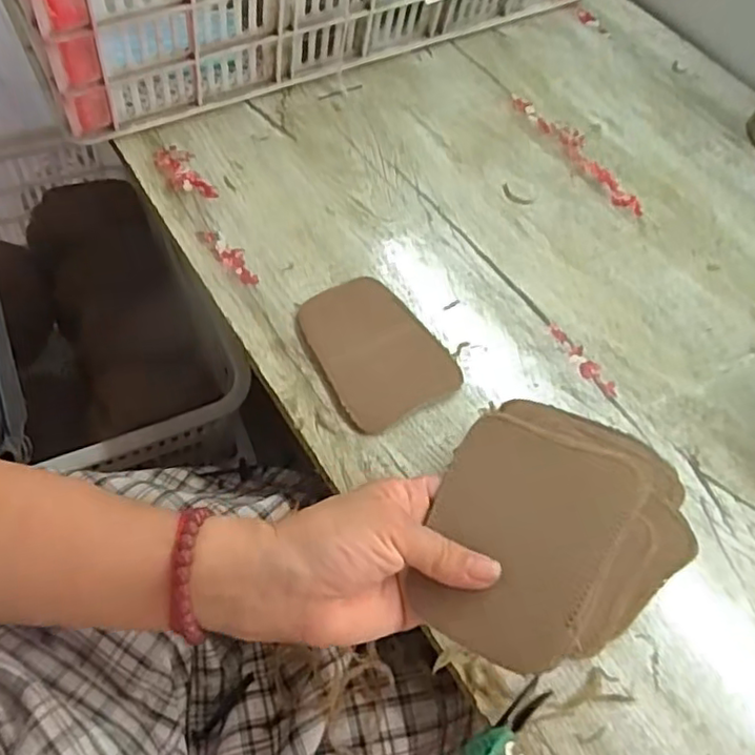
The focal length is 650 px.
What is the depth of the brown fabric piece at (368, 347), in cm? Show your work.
Opposite edges: (340, 283), (412, 416)
Actual size ≈ 11.2 cm
Size in the image = √((412 − 340)² + (416 − 283)²) = 151 px
Depth = focal length × actual size / size in the image = 650 × 11.2 / 151 = 48.2 cm
